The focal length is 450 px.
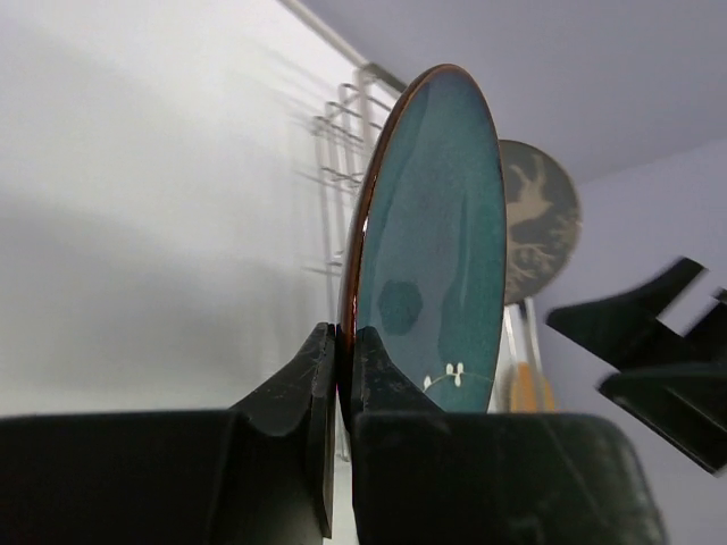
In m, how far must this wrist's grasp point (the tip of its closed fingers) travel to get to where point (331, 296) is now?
0.329

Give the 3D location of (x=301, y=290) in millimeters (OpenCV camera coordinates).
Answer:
(-65, 11, 447)

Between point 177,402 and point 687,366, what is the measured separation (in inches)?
13.44

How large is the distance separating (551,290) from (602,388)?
0.783 meters

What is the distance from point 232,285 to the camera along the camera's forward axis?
1.277ft

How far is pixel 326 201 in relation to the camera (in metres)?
0.505

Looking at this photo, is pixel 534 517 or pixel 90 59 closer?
pixel 534 517

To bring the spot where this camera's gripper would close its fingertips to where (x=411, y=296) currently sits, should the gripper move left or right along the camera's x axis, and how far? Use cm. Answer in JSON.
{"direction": "right", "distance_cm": 2.5}

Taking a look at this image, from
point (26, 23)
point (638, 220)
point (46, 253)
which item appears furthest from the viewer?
point (638, 220)

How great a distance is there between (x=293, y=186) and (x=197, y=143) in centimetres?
11.0

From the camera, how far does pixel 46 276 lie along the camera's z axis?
284 millimetres

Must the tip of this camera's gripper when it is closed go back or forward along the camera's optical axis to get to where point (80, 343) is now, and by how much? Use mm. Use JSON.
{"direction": "forward", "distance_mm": 141}

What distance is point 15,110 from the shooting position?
0.947 feet

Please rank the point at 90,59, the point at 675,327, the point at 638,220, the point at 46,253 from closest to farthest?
1. the point at 46,253
2. the point at 90,59
3. the point at 675,327
4. the point at 638,220

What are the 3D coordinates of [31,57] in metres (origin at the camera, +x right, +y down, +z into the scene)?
(-0.233, -0.154, 0.305)

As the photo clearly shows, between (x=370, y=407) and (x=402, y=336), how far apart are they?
0.352 feet

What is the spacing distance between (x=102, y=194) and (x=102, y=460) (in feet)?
1.138

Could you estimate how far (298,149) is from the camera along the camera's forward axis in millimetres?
491

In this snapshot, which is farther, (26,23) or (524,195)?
(524,195)

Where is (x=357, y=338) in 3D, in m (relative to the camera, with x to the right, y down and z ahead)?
(-0.003, 0.016, 0.122)

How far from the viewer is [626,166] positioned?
0.928m

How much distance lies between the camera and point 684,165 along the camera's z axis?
88.6cm

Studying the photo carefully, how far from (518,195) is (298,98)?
27.6cm

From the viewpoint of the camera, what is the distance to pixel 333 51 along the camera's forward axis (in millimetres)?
583

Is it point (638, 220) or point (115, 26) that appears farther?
point (638, 220)

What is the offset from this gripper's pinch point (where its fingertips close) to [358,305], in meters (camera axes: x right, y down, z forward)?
(0.003, -0.008, -0.019)

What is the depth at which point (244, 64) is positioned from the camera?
45.9 cm
